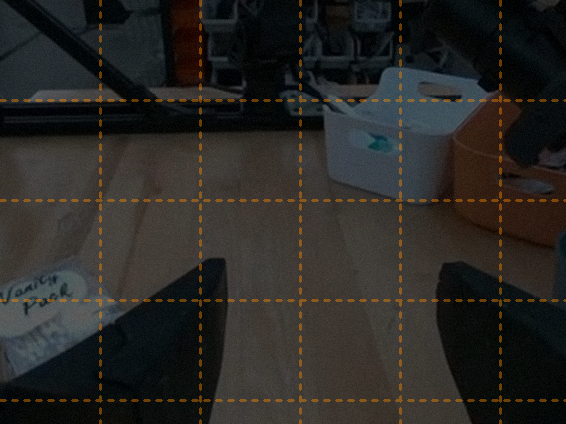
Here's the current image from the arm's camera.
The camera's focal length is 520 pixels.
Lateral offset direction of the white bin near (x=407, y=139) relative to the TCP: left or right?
Right

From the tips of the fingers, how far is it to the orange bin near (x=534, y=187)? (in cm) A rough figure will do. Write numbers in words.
Thirty-nine centimetres

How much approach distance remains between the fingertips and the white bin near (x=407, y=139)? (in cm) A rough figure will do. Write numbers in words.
Thirty-eight centimetres

